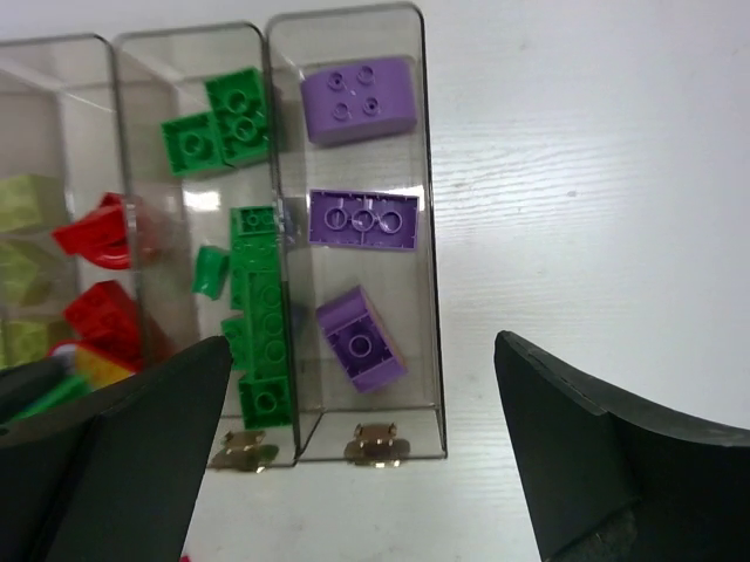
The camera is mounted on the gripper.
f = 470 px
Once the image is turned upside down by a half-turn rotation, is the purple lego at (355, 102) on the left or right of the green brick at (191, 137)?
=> Left.
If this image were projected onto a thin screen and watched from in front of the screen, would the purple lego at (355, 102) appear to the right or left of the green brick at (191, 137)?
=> Right.
